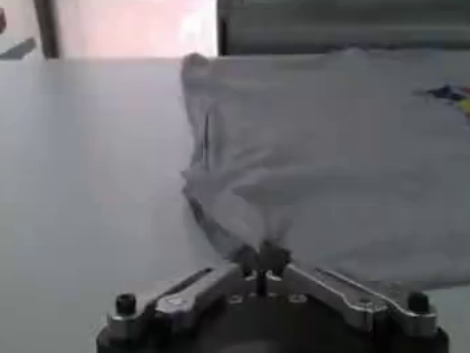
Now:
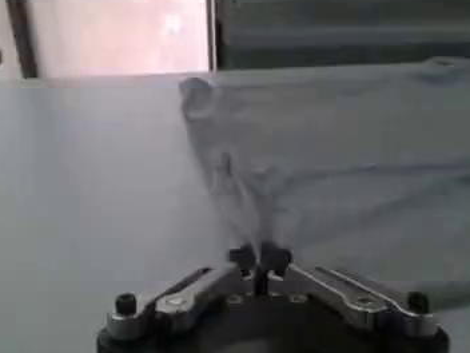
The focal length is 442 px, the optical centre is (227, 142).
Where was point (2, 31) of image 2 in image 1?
[27, 25]
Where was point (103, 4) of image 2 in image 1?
[122, 3]
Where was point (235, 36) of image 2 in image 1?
[239, 33]
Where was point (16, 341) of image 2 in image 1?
[56, 204]
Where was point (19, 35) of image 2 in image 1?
[43, 29]
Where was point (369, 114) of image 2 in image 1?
[325, 87]
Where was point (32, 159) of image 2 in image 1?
[63, 112]
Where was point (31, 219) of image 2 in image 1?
[63, 146]
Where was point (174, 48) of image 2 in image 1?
[186, 45]
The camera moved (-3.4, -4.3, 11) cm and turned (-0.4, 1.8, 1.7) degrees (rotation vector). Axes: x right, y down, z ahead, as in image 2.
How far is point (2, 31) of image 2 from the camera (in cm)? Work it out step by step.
Match in image 1: (27, 25)
Lens distortion: small
With the camera's turn undone = (27, 25) rotated by (0.4, -1.8, -1.7) degrees = (6, 26)
Parallax in y = 26 - 31 = -5 px, too small to triangulate
Depth by eye: about 163.3 cm
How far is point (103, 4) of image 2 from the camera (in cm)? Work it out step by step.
Match in image 1: (122, 3)
Lens distortion: small
With the camera's turn undone = (122, 3) rotated by (0.4, -1.8, -1.7) degrees = (103, 2)
Parallax in y = 2 - 4 = -2 px, too small to triangulate
Depth by eye: about 158.7 cm
